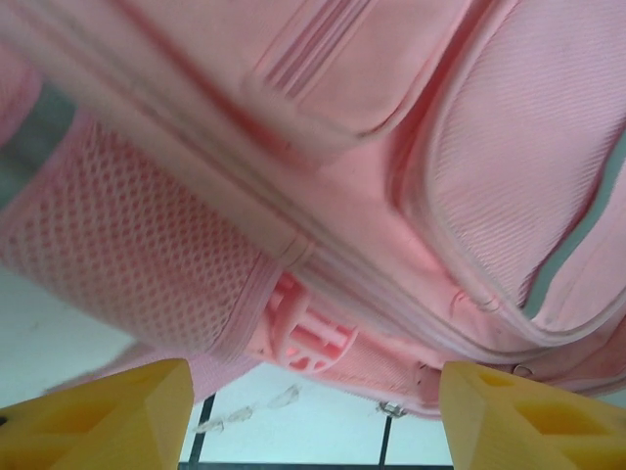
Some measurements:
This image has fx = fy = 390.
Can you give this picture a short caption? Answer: Close-up of a bag on tiles
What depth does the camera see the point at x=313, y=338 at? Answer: 14.1 cm
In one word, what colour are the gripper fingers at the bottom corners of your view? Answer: Yellow
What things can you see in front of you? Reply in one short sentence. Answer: I can see a backpack with a mesh side pocket, a tiled surface, and two gripper fingers.
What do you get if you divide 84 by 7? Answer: It's 12
